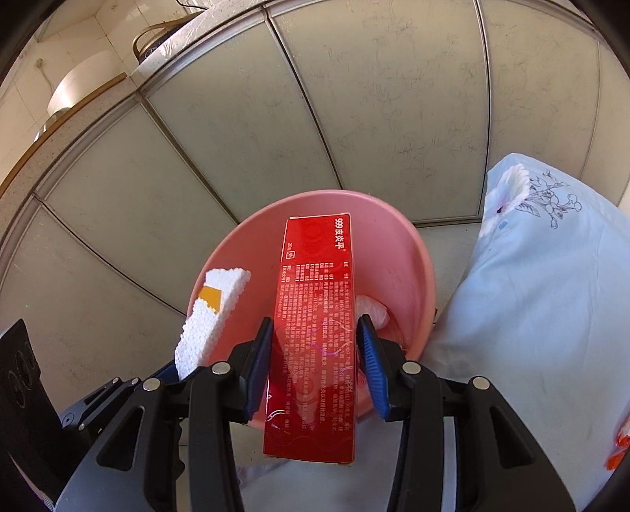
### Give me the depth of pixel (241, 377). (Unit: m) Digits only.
0.075

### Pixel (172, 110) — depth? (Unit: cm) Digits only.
44.5

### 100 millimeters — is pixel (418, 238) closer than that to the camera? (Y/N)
N

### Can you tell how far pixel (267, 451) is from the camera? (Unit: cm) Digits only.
8.1

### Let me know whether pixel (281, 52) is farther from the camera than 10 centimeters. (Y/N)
Y

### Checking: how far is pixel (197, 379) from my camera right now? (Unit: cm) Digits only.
6.8

